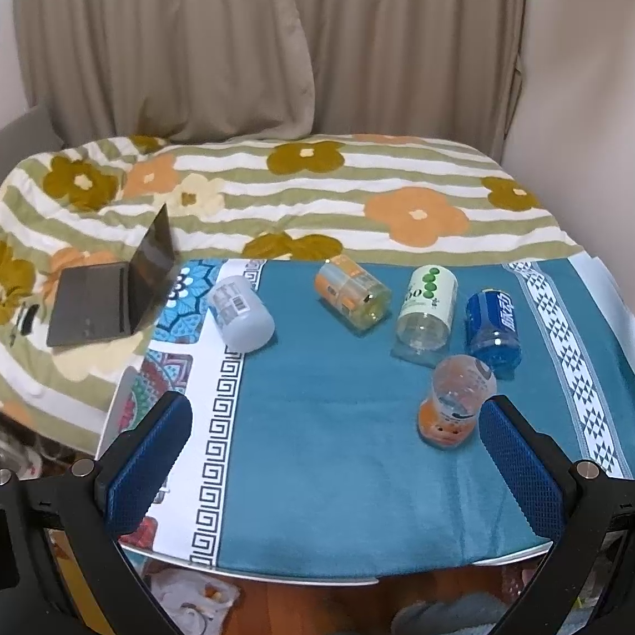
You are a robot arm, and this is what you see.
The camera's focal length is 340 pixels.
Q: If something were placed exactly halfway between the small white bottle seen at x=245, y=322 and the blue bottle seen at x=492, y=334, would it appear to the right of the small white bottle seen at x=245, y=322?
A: Yes
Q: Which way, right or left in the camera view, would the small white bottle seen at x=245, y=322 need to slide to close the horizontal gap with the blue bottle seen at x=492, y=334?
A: Right
